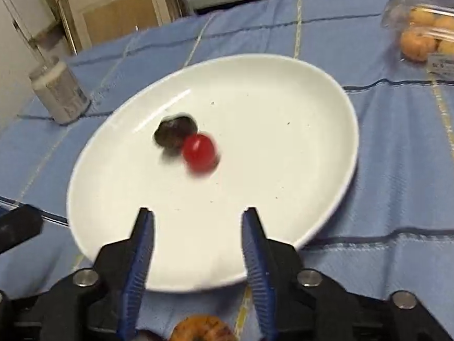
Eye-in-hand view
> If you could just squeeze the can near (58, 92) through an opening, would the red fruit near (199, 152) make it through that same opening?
yes
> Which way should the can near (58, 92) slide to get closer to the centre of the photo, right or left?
right
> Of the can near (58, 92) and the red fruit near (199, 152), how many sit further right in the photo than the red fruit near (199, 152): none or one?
none
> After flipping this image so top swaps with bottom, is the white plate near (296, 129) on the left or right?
right
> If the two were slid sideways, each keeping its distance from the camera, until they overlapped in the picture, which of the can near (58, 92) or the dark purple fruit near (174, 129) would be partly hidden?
the can
